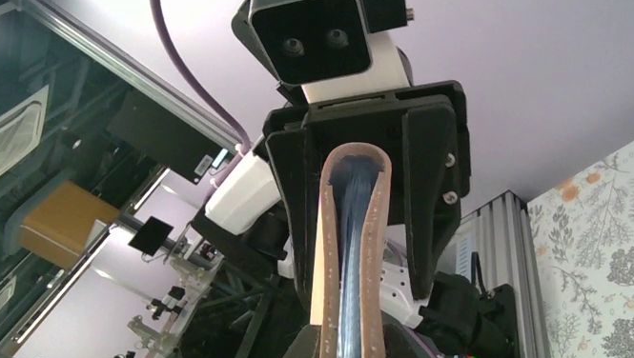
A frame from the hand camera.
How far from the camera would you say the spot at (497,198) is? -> 76.0 cm
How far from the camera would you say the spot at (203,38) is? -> 71.9 cm
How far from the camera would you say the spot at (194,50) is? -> 74.0 cm
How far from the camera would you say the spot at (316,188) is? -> 17.4 cm
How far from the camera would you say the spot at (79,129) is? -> 459.7 cm
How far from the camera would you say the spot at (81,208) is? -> 444.5 cm
